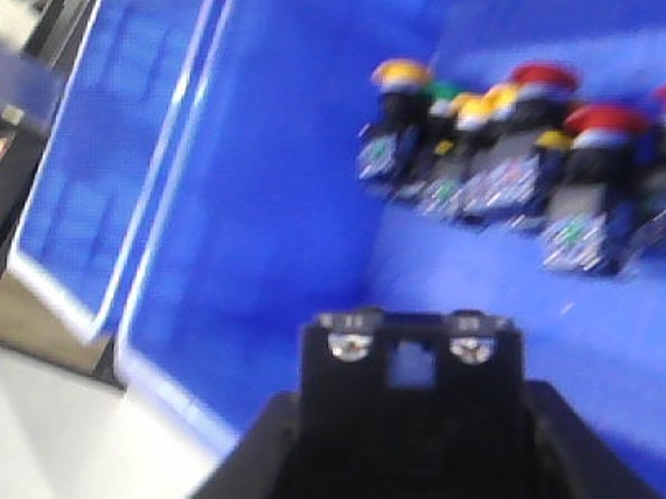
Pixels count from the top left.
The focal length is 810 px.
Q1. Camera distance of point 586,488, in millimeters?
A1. 83 mm

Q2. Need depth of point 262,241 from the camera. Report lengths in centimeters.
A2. 55.6 cm

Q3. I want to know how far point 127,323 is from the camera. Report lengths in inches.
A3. 20.5 in

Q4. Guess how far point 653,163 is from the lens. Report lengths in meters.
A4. 0.366 m

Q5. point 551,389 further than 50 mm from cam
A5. Yes

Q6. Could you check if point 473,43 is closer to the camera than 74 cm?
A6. Yes

